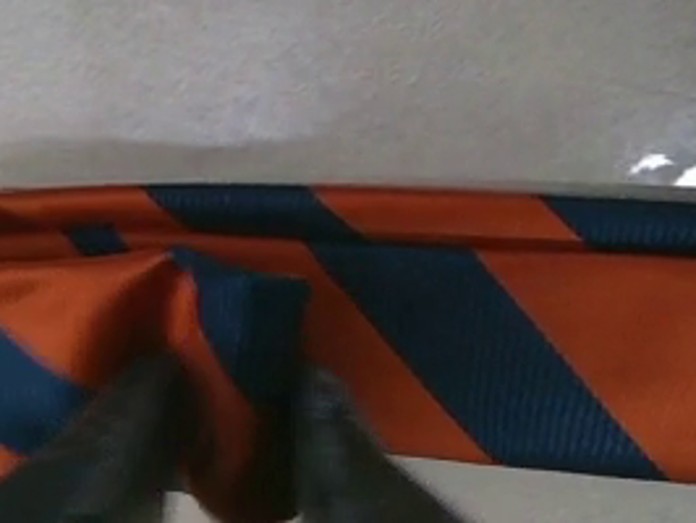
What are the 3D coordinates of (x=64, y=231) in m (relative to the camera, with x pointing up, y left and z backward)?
(0.005, 0.045, -0.161)

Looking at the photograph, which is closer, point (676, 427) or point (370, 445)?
point (370, 445)

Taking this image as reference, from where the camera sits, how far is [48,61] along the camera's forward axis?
158mm

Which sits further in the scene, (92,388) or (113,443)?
(92,388)

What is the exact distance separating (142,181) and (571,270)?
68mm

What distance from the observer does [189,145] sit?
0.159m

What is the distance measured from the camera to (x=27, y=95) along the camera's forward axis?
161 millimetres

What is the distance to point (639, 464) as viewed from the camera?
0.509ft

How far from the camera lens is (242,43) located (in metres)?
0.152

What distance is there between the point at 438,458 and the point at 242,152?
2.21 inches

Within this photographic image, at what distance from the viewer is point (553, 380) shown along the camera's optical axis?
0.152 m

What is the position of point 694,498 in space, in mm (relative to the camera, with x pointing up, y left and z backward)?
(-38, -55, -168)

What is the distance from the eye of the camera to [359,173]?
0.156m

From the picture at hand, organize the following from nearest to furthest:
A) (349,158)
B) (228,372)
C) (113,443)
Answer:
1. (113,443)
2. (228,372)
3. (349,158)

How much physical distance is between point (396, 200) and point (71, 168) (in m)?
0.054

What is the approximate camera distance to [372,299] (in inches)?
6.03

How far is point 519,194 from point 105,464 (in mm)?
75
